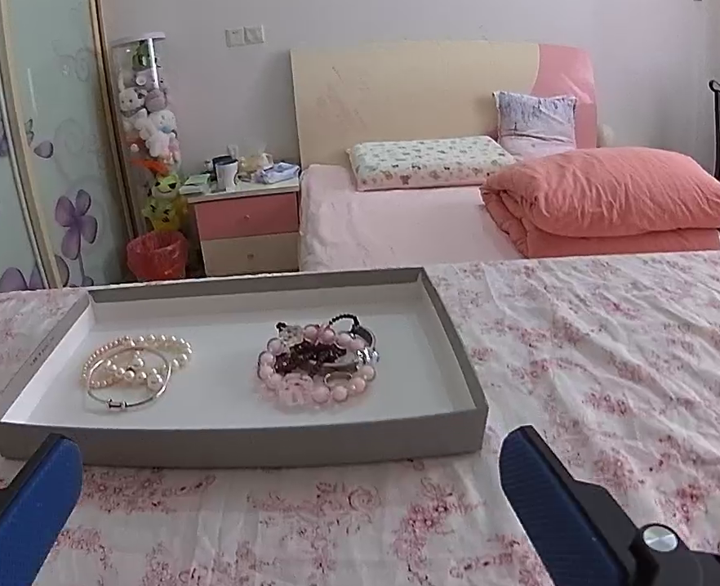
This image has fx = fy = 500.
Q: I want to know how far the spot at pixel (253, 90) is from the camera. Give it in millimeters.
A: 2140mm
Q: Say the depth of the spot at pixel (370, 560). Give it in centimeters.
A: 22.4cm
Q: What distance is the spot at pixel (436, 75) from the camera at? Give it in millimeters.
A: 2130mm
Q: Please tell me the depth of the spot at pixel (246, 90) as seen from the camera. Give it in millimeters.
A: 2137mm
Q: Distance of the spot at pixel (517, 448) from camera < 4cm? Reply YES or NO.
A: NO
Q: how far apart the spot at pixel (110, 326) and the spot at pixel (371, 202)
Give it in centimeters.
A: 139.7cm
